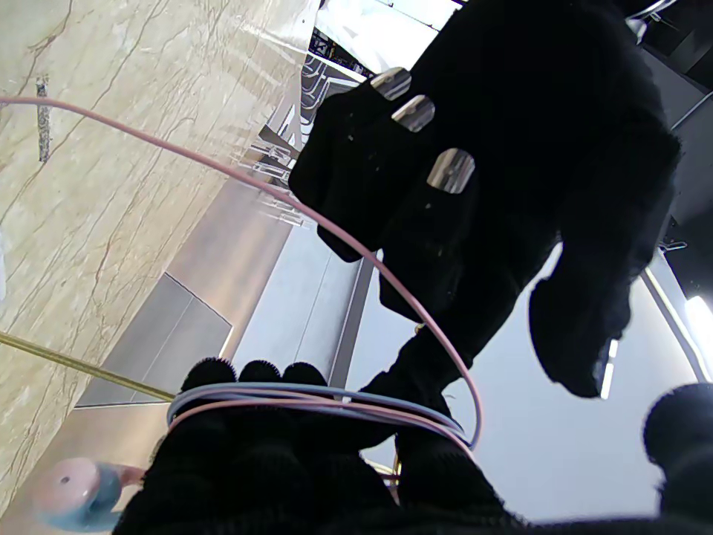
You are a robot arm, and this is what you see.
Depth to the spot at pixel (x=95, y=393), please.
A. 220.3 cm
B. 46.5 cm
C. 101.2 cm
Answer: B
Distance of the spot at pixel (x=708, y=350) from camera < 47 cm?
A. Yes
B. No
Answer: B
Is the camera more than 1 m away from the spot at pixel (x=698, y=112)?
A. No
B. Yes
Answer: B
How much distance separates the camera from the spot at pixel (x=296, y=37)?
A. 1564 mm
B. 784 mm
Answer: B
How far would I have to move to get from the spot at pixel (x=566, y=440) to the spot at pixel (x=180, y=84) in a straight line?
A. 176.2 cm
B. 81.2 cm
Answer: B
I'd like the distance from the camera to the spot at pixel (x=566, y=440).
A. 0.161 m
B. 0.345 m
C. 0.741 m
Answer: C
